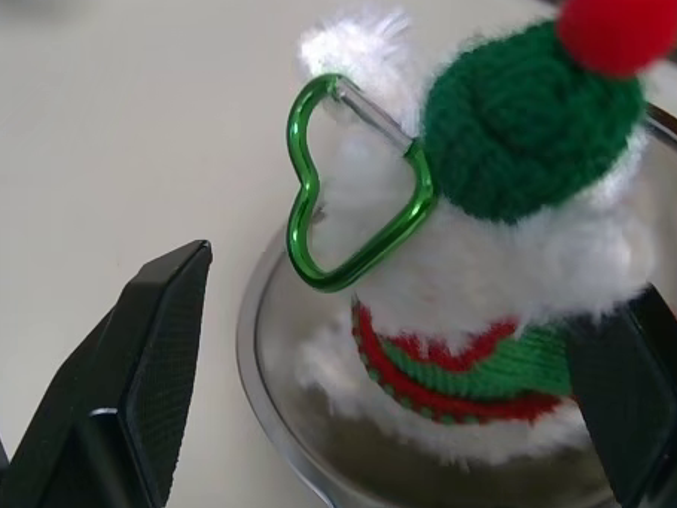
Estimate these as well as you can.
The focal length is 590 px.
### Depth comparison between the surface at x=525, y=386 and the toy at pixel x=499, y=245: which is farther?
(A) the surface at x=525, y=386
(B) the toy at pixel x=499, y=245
(A) the surface at x=525, y=386

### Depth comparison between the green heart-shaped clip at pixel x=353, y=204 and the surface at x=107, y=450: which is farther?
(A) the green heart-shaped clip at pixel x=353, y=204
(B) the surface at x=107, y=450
(A) the green heart-shaped clip at pixel x=353, y=204

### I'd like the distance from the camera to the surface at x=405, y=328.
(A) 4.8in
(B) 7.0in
(A) 4.8in

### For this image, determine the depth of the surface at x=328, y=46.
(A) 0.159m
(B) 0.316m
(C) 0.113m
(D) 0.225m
(C) 0.113m

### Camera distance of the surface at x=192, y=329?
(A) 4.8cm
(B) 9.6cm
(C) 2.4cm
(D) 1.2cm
(B) 9.6cm

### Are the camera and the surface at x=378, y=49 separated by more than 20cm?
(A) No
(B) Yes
(A) No

